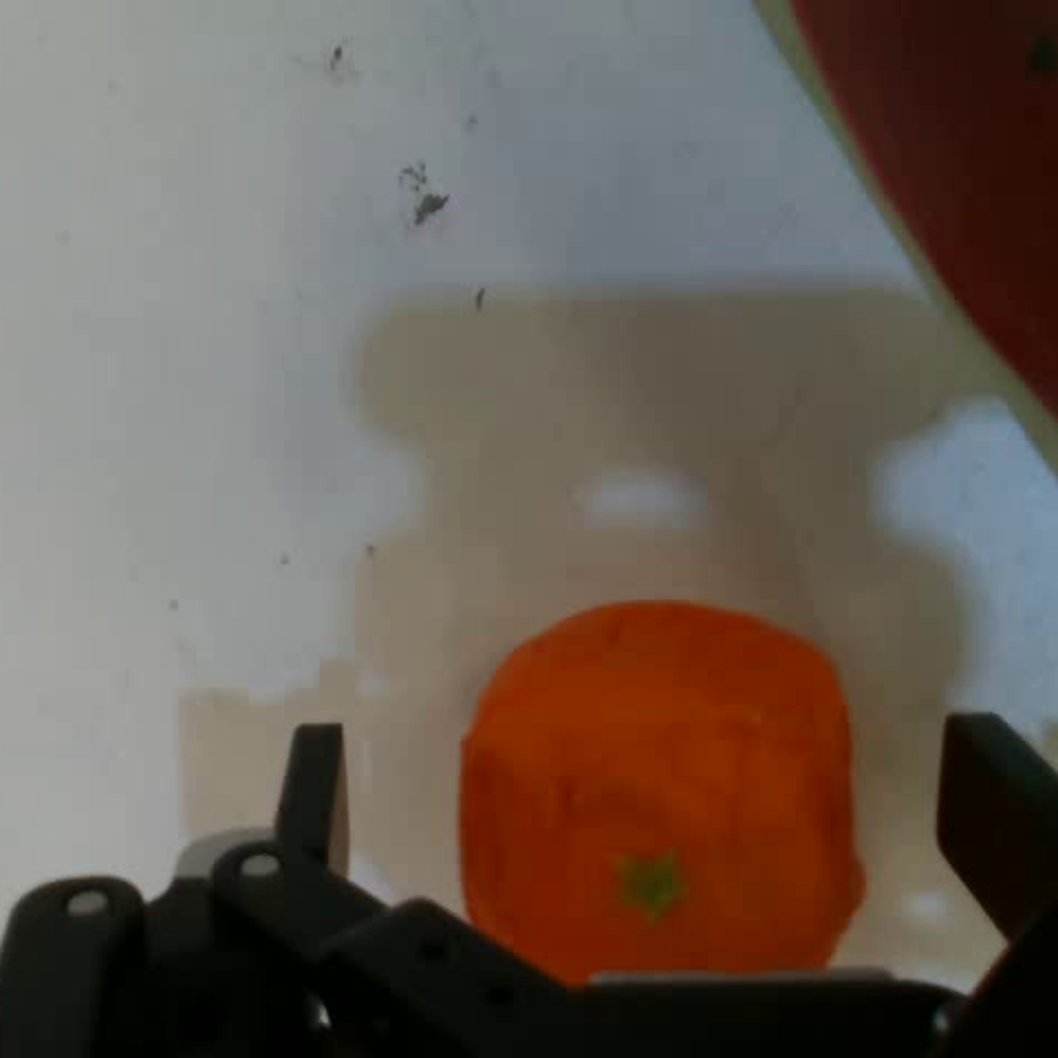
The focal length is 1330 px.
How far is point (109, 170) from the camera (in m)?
0.250
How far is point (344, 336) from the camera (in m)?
0.239
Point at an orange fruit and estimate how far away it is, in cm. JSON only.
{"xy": [655, 790], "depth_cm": 18.0}
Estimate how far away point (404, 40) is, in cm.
23.2
